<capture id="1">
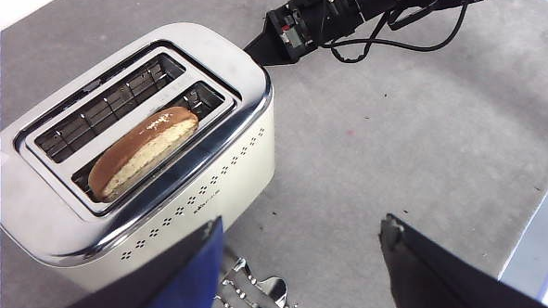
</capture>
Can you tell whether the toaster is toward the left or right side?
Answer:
left
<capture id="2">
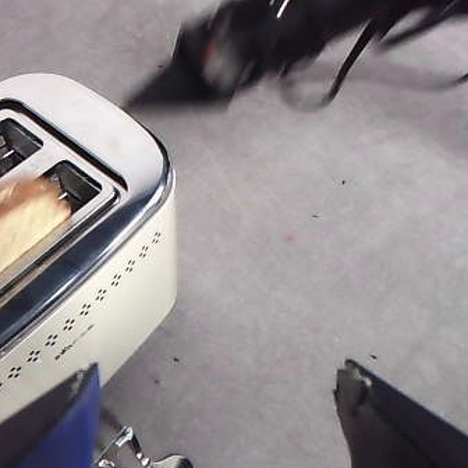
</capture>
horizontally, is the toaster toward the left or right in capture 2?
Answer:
left
